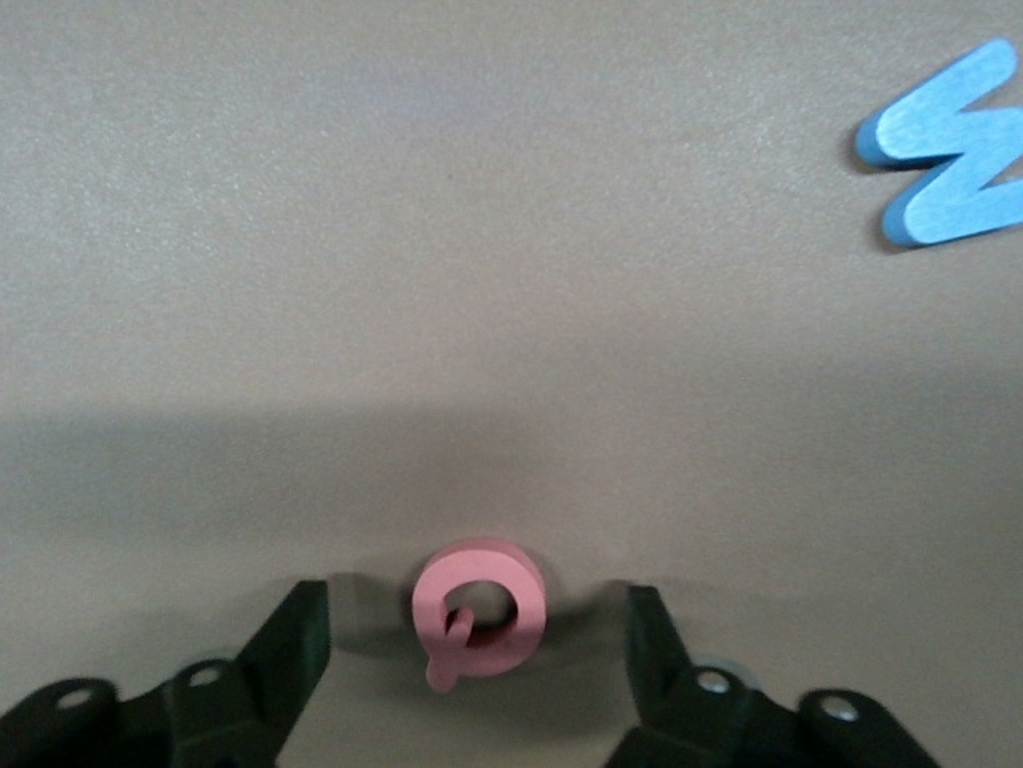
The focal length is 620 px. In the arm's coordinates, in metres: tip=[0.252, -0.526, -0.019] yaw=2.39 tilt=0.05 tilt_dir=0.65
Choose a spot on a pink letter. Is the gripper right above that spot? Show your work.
Pink letter: pixel (488, 655)
Spot straight below the gripper: (477, 625)
Gap right in the picture ≈ 0.004 m
Gap up in the picture ≈ 0.001 m
Picture right, in the arm's axes = (cos(yaw), sin(yaw)) = (cos(2.39), sin(2.39)) = (-0.731, 0.683)
Picture up, in the arm's axes = (-sin(yaw), cos(yaw)) = (-0.683, -0.731)
Move = gap right × picture right + gap up × picture up = 0.004 × (-0.731, 0.683) + 0.001 × (-0.683, -0.731) = (-0.004, 0.002) m
Goal = tip + move = (0.252, -0.526) + (-0.004, 0.002) = (0.248, -0.524) m
Length of the move = √((-0.004)² + 0.002²) = 0.004 m
Lined up (within 0.02 m)? 0.004 < 0.02, so yes
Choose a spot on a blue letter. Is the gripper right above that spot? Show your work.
Blue letter: pixel (924, 128)
Spot straight below the gripper: (477, 625)
Gap right in the picture ≈ 0.100 m
Gap up in the picture ≈ 0.119 m
Picture right, in the arm's axes = (cos(yaw), sin(yaw)) = (cos(2.39), sin(2.39)) = (-0.731, 0.683)
Picture up, in the arm's axes = (-sin(yaw), cos(yaw)) = (-0.683, -0.731)
Move = gap right × picture right + gap up × picture up = 0.100 × (-0.731, 0.683) + 0.119 × (-0.683, -0.731) = (-0.154, -0.019) m
Goal = tip + move = (0.252, -0.526) + (-0.154, -0.019) = (0.098, -0.545) m
Length of the move = √((-0.154)² + (-0.019)²) = 0.155 m
Lined up (within 0.02 m)? 0.155 ≥ 0.02, so no
